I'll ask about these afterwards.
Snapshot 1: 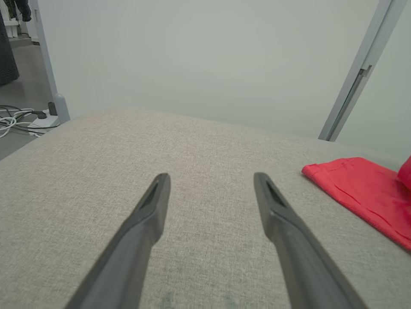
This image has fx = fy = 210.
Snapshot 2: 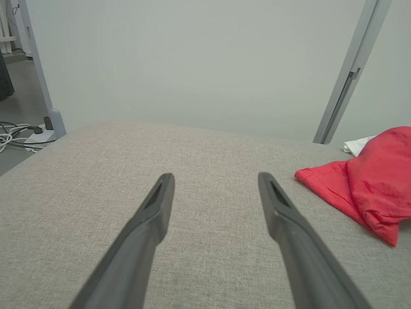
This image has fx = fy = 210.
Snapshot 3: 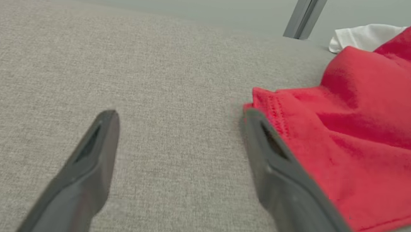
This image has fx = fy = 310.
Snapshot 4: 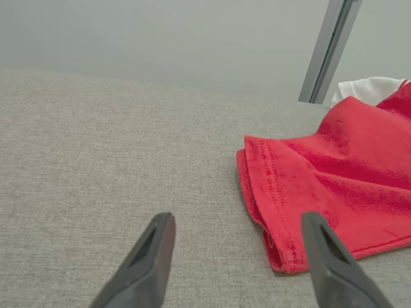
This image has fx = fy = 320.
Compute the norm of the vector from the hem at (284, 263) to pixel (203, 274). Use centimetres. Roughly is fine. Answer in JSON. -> {"answer_cm": 5}
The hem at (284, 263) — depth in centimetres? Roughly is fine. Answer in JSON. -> {"answer_cm": 17}
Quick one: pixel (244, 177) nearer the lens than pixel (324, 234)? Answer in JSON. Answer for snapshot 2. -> {"answer": false}
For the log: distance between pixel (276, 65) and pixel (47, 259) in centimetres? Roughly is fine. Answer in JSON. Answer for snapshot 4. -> {"answer_cm": 62}
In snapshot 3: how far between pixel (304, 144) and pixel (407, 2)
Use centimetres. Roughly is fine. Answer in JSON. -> {"answer_cm": 68}
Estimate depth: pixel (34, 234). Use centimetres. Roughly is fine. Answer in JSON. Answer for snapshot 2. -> {"answer_cm": 21}
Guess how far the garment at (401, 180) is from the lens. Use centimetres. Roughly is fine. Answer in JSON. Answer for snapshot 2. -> {"answer_cm": 24}
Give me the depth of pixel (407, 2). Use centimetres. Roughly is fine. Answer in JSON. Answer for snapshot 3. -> {"answer_cm": 69}
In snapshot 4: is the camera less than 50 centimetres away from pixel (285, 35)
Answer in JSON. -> {"answer": false}
